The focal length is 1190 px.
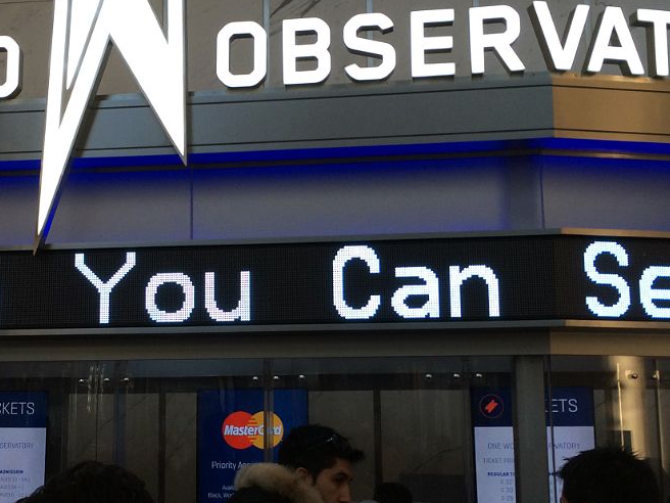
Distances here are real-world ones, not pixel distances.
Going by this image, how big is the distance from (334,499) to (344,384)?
2337 mm

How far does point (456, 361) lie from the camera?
7.00 metres

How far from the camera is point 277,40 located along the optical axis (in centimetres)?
1045

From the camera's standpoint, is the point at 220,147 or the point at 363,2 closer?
the point at 220,147

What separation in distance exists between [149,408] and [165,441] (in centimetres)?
22

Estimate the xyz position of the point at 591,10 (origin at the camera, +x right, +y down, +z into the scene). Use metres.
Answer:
(2.18, -2.05, 10.38)

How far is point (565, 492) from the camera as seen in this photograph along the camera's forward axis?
121 inches

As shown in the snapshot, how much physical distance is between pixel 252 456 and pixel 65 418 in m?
1.17

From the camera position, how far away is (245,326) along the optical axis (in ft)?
22.0

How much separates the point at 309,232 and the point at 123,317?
4.07 ft

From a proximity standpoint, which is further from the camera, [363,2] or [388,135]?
[363,2]

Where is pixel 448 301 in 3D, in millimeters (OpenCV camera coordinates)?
(625, 273, 6663)

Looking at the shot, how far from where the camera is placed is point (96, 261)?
269 inches

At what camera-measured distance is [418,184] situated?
23.7 feet

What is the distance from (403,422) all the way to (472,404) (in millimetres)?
409

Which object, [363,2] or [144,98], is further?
[363,2]

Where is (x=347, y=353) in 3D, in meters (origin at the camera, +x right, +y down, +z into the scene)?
(0.07, 0.58, 6.88)

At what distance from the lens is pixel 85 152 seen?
277 inches

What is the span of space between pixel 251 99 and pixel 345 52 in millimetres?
3710

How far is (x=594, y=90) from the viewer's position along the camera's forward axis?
691cm

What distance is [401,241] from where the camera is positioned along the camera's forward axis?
673cm
